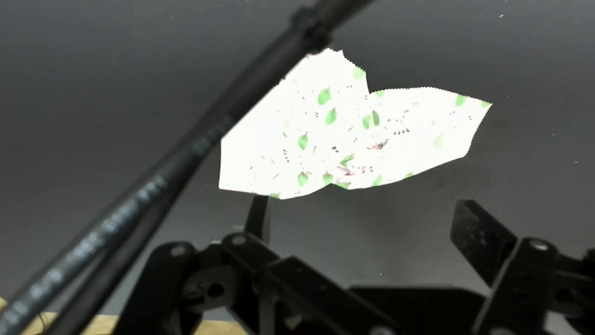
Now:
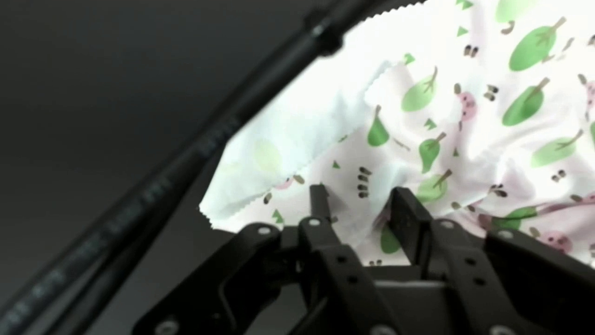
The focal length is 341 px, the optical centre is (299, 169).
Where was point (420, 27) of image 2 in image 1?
[281, 94]
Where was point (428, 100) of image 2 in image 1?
[293, 120]
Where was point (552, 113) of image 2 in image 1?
[344, 117]
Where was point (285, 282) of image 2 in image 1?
on the gripper
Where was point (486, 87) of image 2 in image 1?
[314, 111]
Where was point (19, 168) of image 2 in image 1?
[130, 181]
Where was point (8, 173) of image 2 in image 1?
[125, 185]
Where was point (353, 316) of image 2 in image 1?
on the gripper
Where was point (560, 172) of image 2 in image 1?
[356, 139]
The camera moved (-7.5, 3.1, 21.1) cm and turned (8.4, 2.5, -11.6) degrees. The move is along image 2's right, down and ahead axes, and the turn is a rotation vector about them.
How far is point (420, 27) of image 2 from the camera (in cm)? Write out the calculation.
In image 1: (281, 94)
Lens distortion: small
Without the rotation = (281, 94) rotated by (-8.4, -2.5, 11.6) degrees = (277, 141)
Shift in x = 277 − 420 = -143 px
Pixels from centre = 277 − 299 = -22 px
Depth = (focal length × move right − pixels from centre × move ahead) ÷ shift = (341 × (-7.5) − (-22) × 21.1) ÷ (-143) = (-2557.5 − (-464.2)) ÷ (-143) = -2093.3 ÷ (-143) = 14.6 cm
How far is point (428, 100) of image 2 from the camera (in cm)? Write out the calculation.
In image 1: (293, 120)
Lens distortion: small
Without the rotation = (293, 120) rotated by (-8.4, -2.5, 11.6) degrees = (283, 168)
Shift in x = 283 − 428 = -145 px
Pixels from centre = 283 − 299 = -16 px
Depth = (focal length × move right − pixels from centre × move ahead) ÷ shift = (341 × (-7.5) − (-16) × 21.1) ÷ (-145) = (-2557.5 − (-337.6)) ÷ (-145) = -2219.9 ÷ (-145) = 15.3 cm
